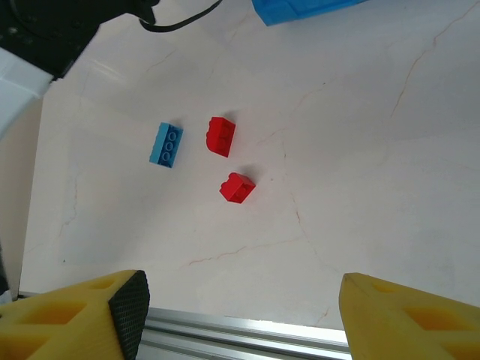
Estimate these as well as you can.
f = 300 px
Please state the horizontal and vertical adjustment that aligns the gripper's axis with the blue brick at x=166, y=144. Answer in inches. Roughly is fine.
left: 4 in; down: 3 in
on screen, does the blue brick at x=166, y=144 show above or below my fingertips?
above
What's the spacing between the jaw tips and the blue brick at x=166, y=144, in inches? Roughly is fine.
about 15 in
